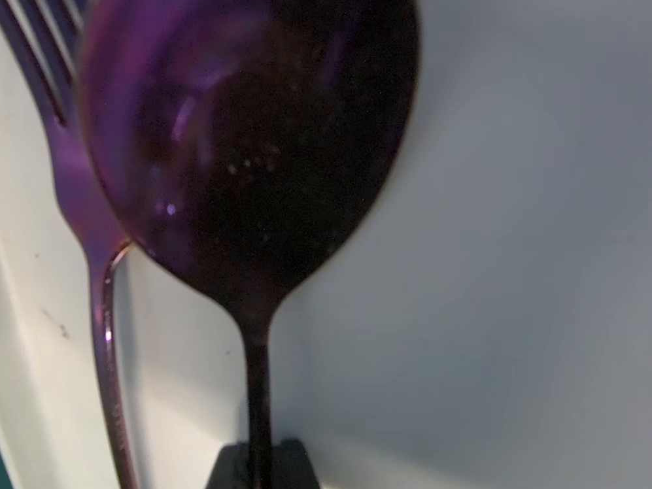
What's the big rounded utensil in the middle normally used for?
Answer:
It's a spoon, normally used for scooping, serving or eating food.
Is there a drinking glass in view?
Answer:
No, none in view.
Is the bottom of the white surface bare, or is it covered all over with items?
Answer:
It's mostly bare, with the whole right side empty.
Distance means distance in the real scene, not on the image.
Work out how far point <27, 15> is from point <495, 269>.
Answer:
Looks like 8.3 centimetres.
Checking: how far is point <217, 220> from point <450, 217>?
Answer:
Around 3.5 centimetres.
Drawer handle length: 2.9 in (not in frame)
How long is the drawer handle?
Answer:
The drawer handle is 2.9 in long.
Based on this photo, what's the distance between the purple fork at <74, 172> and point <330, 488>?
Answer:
About 8.0 centimetres, straight-line.
